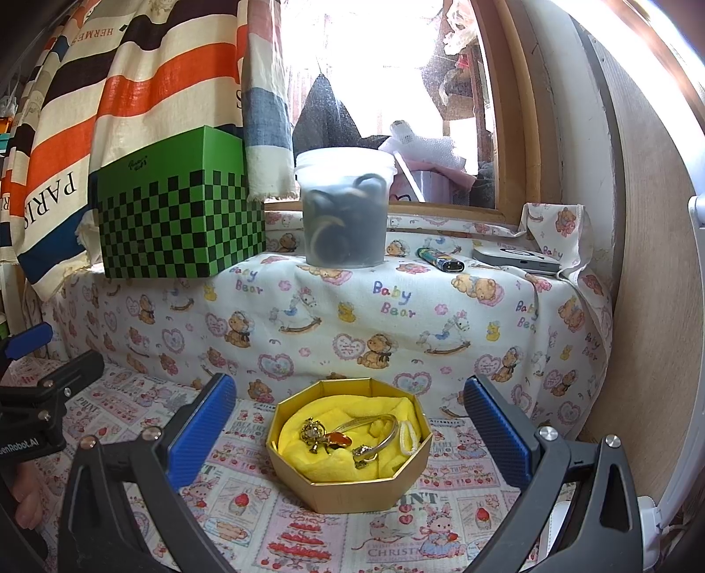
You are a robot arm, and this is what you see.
the spot at pixel (194,417)/the spot at pixel (329,421) farther from lens: spot at pixel (329,421)
the spot at pixel (220,90)/the spot at pixel (427,426) farther from lens: spot at pixel (220,90)
the spot at pixel (359,341)/the spot at pixel (540,181) farther from lens: spot at pixel (540,181)
